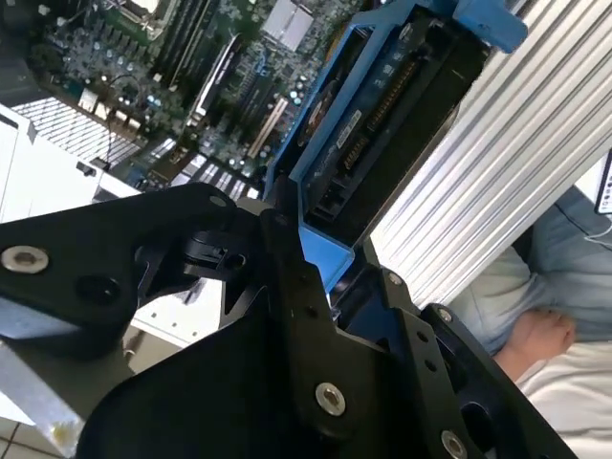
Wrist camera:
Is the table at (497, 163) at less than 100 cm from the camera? Yes
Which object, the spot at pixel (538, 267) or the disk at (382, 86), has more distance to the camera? The spot at pixel (538, 267) lies farther out.
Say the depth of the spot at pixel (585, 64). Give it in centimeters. Looks like 46 cm.
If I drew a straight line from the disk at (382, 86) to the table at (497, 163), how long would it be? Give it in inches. 19 in
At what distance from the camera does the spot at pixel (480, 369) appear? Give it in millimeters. Close to 96 mm.
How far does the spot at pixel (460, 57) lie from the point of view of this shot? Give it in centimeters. I'd estimate 11 cm.
